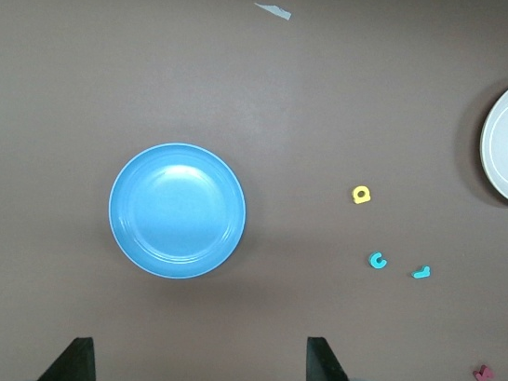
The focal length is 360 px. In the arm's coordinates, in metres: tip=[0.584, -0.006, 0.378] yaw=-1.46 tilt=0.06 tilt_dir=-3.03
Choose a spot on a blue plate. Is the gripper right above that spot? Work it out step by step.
Blue plate: at (177, 199)
Going straight down, the gripper lands at: (217, 213)
Offset right in the picture ≈ -0.059 m
Offset up in the picture ≈ 0.021 m
Picture right, in the arm's axes = (cos(yaw), sin(yaw)) = (cos(-1.46), sin(-1.46)) = (0.111, -0.994)
Picture up, in the arm's axes = (-sin(yaw), cos(yaw)) = (0.994, 0.111)
Move = offset right × picture right + offset up × picture up = -0.059 × (0.111, -0.994) + 0.021 × (0.994, 0.111) = (0.014, 0.061) m
Target = tip + move = (0.584, -0.006) + (0.014, 0.061) = (0.598, 0.055) m
Length of the move = √(0.014² + 0.061²) = 0.063 m
Lined up (within 0.02 m)? 0.063 ≥ 0.02, so no
